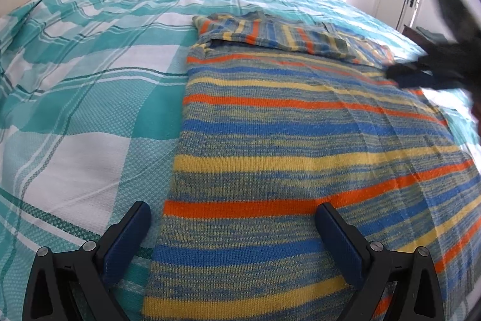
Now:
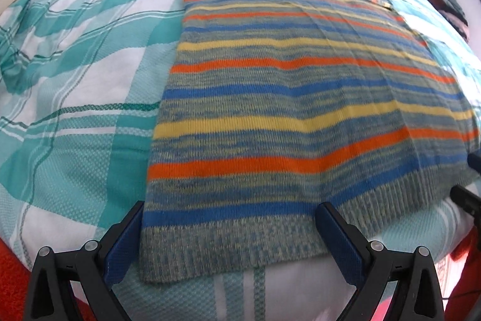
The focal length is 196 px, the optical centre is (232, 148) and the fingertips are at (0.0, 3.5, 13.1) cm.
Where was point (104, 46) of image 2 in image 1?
[79, 111]
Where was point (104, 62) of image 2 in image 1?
[76, 143]
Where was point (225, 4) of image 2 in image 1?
[241, 77]
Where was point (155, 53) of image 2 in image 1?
[142, 157]
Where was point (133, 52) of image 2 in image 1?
[113, 143]
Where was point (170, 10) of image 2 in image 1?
[168, 72]
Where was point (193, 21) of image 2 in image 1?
[198, 104]
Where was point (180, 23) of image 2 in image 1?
[180, 102]
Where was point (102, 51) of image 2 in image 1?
[76, 121]
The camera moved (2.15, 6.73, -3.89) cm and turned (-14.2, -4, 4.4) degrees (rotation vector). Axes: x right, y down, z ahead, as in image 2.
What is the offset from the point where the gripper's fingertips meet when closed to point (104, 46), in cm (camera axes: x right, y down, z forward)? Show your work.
Same point in image 1: (79, 111)
Lens distortion: too large to triangulate
Depth by eye ≈ 18.0 cm
Right of the camera ≈ -16.0 cm
Down from the camera ≈ -12.7 cm
Offset = (right, down, depth) - fingertips = (-16.0, -12.7, 18.0) - (0.0, 3.5, 13.1) = (-16.0, -16.2, 4.9) cm
Between the fingers? no
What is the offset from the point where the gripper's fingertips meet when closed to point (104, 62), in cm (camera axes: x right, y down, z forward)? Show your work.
Same point in image 1: (76, 143)
Lens distortion: too large to triangulate
Depth by eye ≈ 16.2 cm
Right of the camera ≈ -13.8 cm
Down from the camera ≈ -9.2 cm
Offset = (right, down, depth) - fingertips = (-13.8, -9.2, 16.2) - (0.0, 3.5, 13.1) = (-13.8, -12.7, 3.1) cm
Between the fingers? no
